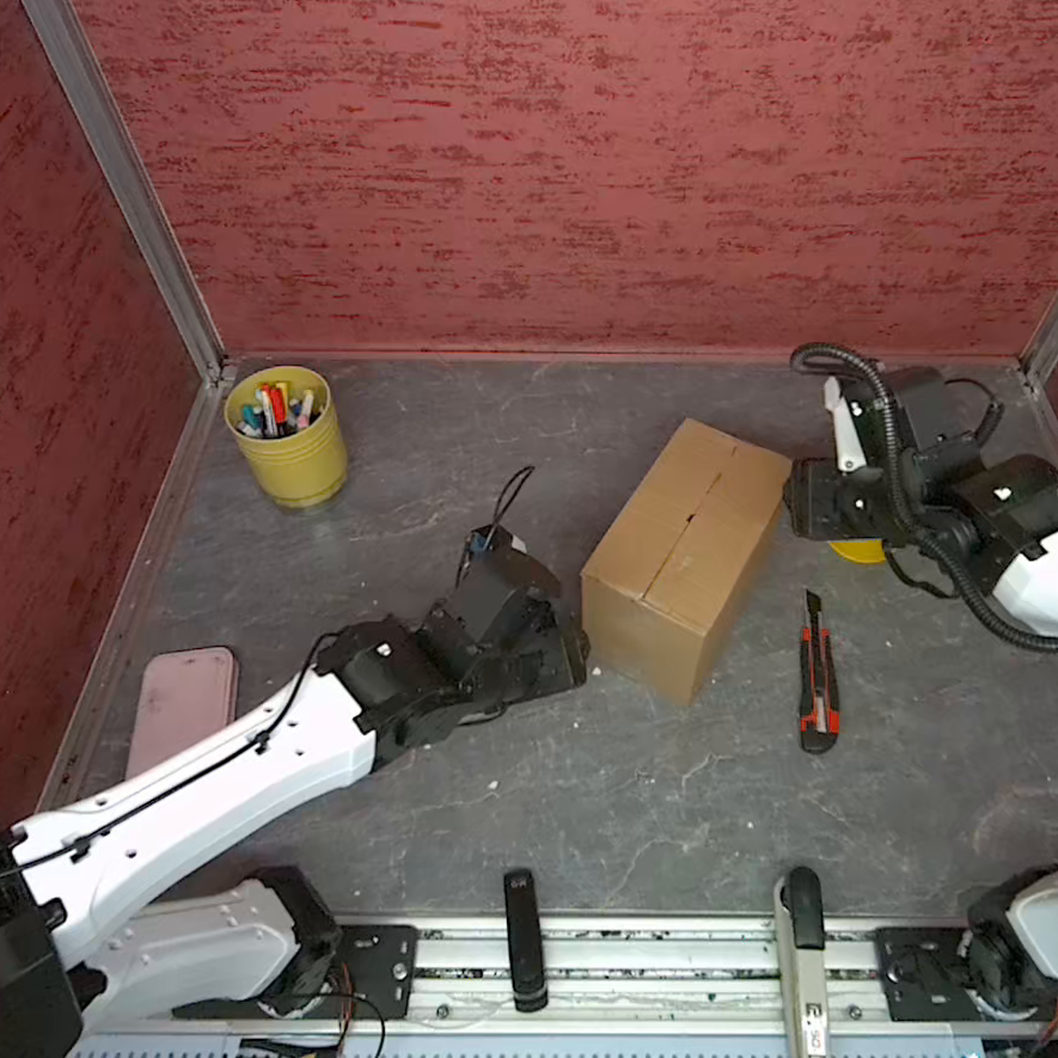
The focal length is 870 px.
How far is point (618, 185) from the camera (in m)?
1.04
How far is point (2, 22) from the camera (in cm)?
83.1
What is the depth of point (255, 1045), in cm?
73.8
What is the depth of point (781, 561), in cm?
102.9
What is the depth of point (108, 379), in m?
1.02
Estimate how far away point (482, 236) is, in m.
1.10
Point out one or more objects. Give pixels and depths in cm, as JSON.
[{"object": "grey black clamp handle", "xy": [799, 892], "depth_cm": 74.9}]
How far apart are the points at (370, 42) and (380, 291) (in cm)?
34.4
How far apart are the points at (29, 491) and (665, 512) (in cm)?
64.2
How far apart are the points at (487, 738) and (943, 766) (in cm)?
46.7
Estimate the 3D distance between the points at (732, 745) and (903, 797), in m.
0.17
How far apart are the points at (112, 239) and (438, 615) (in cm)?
72.2
